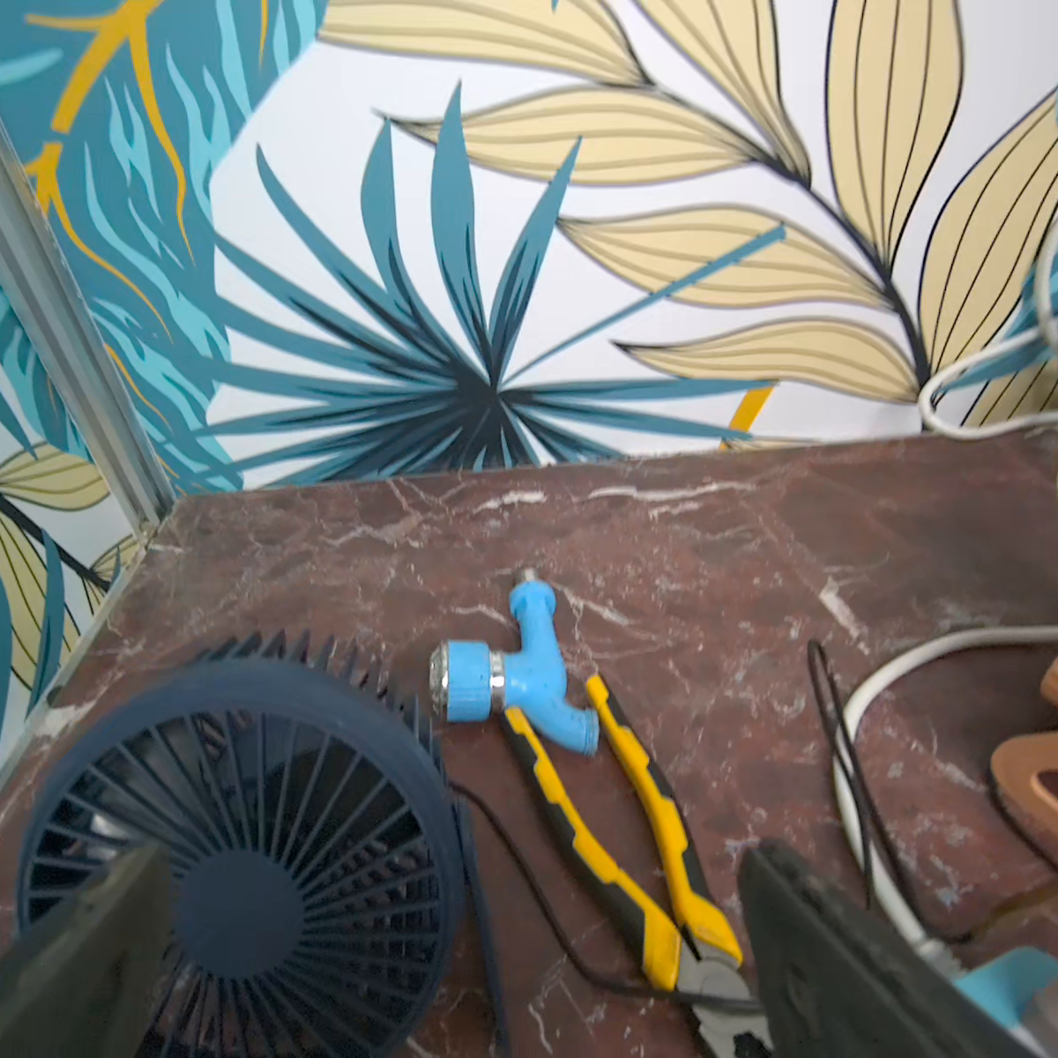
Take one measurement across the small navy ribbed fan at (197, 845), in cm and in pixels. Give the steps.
Actual size ≈ 12.2 cm
Opposite edges: (26, 845), (458, 845)
Size in the image = 458 − 26 = 432 px
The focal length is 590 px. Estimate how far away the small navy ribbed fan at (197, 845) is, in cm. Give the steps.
Distance = focal length × actual size ÷ size in the image = 590 × 12.2 ÷ 432 = 16.7 cm
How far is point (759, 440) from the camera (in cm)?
49.7
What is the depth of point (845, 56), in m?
0.35
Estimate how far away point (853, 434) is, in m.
0.49
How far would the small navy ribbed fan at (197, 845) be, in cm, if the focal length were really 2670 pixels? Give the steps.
Distance = focal length × actual size ÷ size in the image = 2670 × 12.2 ÷ 432 = 75.4 cm
